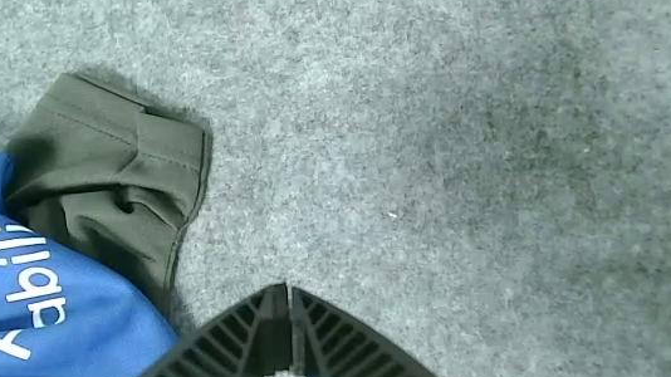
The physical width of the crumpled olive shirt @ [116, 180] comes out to 83 millimetres.
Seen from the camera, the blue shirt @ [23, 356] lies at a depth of 202 millimetres.
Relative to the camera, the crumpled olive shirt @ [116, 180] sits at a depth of 222 millimetres.
